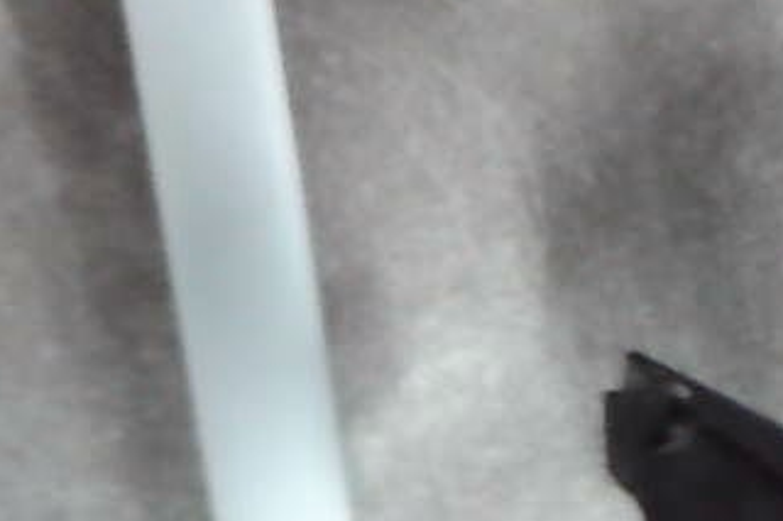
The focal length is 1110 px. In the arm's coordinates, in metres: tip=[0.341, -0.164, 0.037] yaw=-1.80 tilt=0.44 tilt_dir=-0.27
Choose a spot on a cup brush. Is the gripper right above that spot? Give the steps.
Cup brush: pixel (214, 267)
Where the gripper would land: (244, 378)
Error right in the picture ≈ -0.003 m
Error up in the picture ≈ 0.015 m
Picture right, in the arm's axes = (cos(yaw), sin(yaw)) = (cos(-1.80), sin(-1.80)) = (-0.227, -0.974)
Picture up, in the arm's axes = (-sin(yaw), cos(yaw)) = (0.974, -0.227)
Move = error right · picture right + error up · picture up = -0.003 · (-0.227, -0.974) + 0.015 · (0.974, -0.227) = (0.015, 0.000) m
Goal = tip + move = (0.341, -0.164) + (0.015, 0.000) = (0.356, -0.164) m
Length of the move = √(0.015² + 0.000²) = 0.015 m
Lined up (within 0.02 m)? 0.015 < 0.02, so yes
